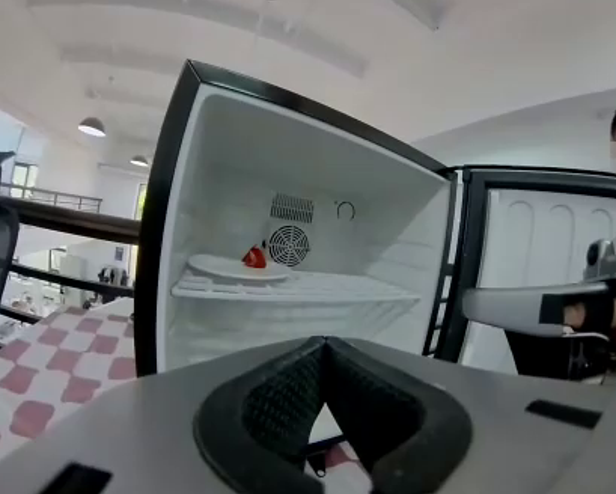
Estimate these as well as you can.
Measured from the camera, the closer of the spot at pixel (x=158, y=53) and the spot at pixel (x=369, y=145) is the spot at pixel (x=369, y=145).
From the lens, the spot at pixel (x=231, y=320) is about 416 mm away.
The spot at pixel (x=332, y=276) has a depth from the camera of 436 mm.
